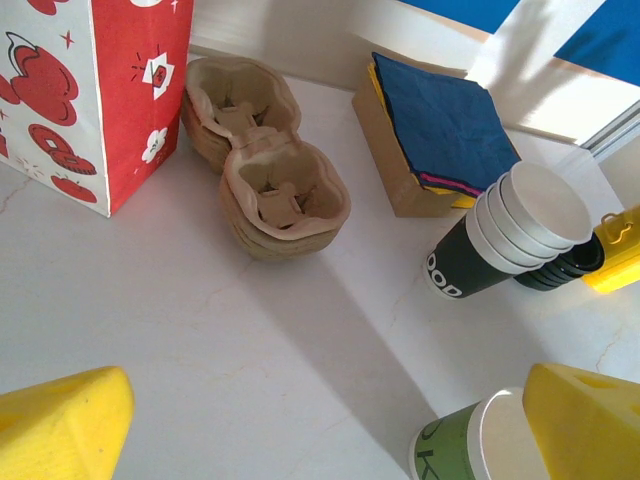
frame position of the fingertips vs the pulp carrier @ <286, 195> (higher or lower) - lower
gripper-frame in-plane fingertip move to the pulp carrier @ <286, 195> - 3.8 centimeters to the left and 5.9 centimeters down
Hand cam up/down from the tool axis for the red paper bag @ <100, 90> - up
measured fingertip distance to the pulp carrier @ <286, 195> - 31.1 centimeters
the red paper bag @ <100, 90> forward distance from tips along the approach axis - 18.8 centimeters
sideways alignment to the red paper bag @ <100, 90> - 14.0 centimeters to the left
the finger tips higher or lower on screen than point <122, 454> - higher
